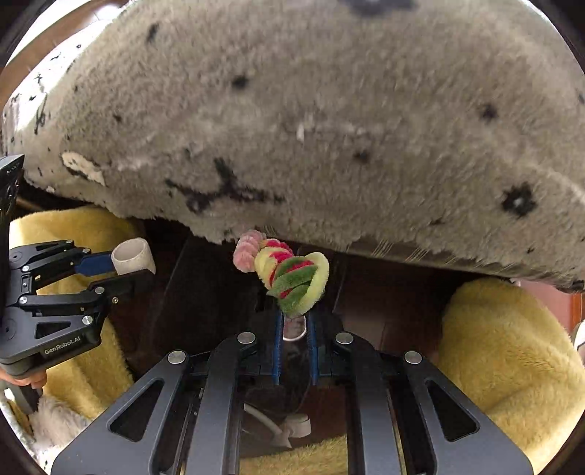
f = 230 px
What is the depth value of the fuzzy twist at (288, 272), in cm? 10.2 centimeters
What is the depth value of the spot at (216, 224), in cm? 18.8 centimeters
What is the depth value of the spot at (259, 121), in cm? 9.3 centimeters
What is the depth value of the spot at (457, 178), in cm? 8.4 centimeters
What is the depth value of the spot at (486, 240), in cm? 11.0 centimeters
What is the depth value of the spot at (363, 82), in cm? 6.5 centimeters
